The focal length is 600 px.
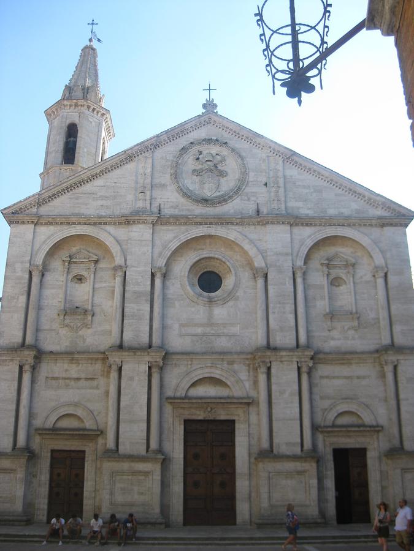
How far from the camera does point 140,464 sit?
2011 cm

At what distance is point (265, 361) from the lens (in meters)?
21.2

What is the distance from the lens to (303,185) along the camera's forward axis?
24047 mm

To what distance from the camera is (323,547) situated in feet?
57.2

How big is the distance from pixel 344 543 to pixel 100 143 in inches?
879

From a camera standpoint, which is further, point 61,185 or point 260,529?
point 61,185

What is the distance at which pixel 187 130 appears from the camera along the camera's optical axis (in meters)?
24.8

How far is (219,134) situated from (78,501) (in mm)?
15110

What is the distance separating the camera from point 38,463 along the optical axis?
20.6 m

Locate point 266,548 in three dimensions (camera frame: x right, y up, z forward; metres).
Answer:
(1.71, -7.86, 17.16)

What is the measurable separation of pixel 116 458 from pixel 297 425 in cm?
627

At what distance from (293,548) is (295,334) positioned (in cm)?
751

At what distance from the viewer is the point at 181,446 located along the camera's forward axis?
821 inches

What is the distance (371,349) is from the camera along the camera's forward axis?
71.8 feet

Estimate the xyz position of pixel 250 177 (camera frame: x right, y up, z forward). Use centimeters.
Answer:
(175, 396, 2408)

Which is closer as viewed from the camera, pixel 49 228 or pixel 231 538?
pixel 231 538

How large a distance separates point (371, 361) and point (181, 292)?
740 centimetres

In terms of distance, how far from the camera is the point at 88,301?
22562 millimetres

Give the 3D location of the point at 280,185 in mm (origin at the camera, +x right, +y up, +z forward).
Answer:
(2939, 3613, 23875)

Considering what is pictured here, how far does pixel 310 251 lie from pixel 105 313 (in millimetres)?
8227

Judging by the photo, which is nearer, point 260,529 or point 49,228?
point 260,529
